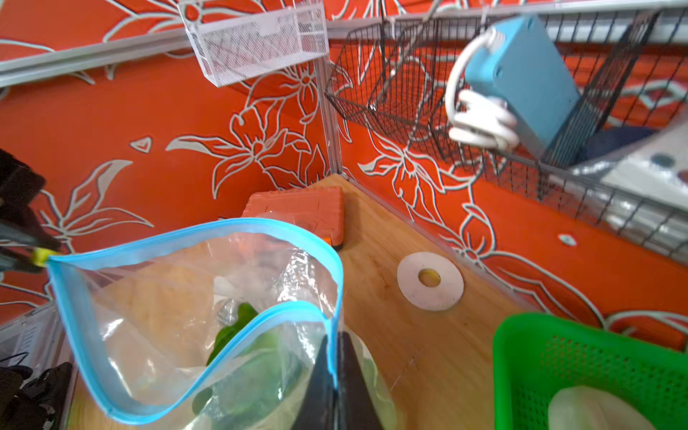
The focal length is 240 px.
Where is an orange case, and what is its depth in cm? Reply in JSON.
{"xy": [314, 206], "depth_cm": 61.3}
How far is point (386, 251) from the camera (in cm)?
55.1
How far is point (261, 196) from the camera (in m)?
0.674
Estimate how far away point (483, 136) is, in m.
0.195
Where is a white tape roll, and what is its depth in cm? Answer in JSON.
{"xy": [438, 297], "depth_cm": 44.4}
